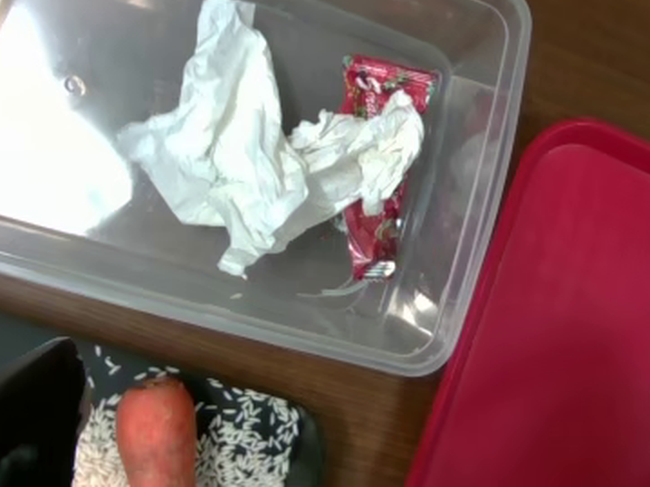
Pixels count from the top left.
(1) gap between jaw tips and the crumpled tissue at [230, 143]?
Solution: 236mm.
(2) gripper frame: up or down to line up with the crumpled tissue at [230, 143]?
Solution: Down.
